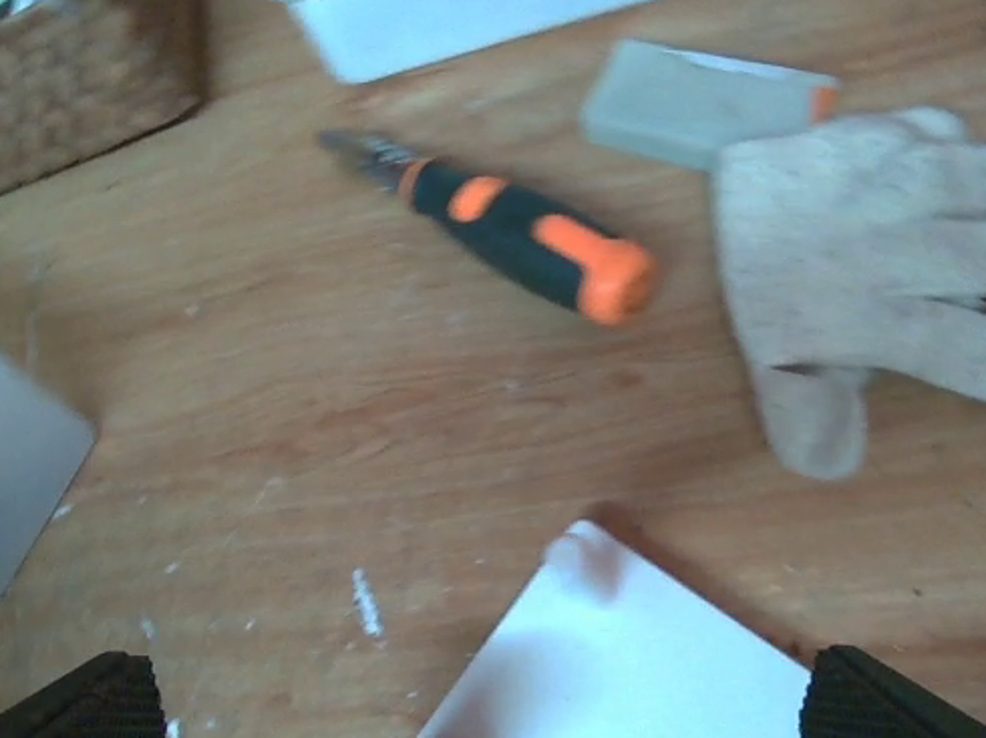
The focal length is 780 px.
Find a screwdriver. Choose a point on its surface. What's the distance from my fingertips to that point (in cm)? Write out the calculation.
Where the fingertips would meet: at (481, 685), depth ≈ 9.6 cm
Screwdriver: at (532, 238), depth ≈ 30.6 cm
Forward = object depth − fingertip depth = 30.6 − 9.6 = 21.0 cm
Right of the fingertips ≈ 2.2 cm
Down from the fingertips ≈ -10.3 cm
Total distance = √(forward² + right² + down²) = √(21.0² + 2.2² + (-10.3)²) = 23.5 cm
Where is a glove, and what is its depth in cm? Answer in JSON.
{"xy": [868, 240], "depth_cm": 28.7}
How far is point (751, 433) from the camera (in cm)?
29.2
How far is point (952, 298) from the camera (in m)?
0.277
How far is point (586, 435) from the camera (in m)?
0.308
